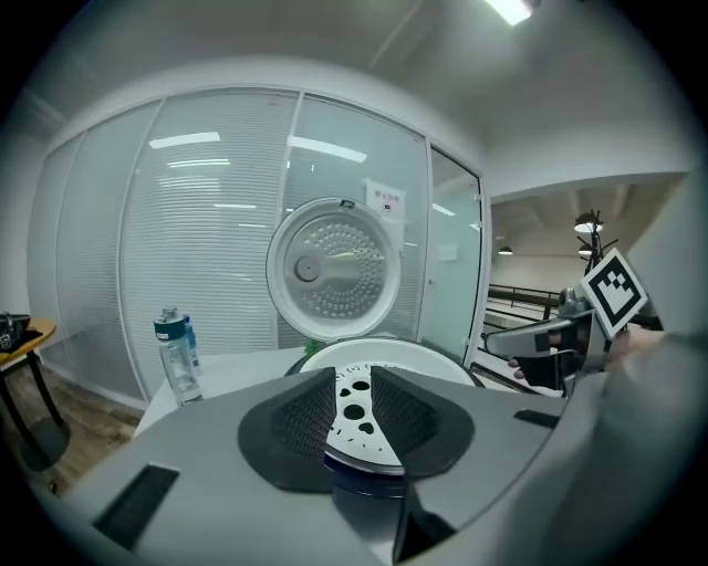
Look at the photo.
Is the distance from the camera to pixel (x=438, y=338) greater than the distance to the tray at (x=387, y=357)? Yep
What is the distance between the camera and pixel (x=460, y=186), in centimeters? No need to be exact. 146
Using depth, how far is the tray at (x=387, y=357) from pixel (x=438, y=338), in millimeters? 2144
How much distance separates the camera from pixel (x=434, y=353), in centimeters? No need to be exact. 25
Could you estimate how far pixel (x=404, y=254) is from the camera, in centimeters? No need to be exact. 120
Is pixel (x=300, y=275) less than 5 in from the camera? Nope
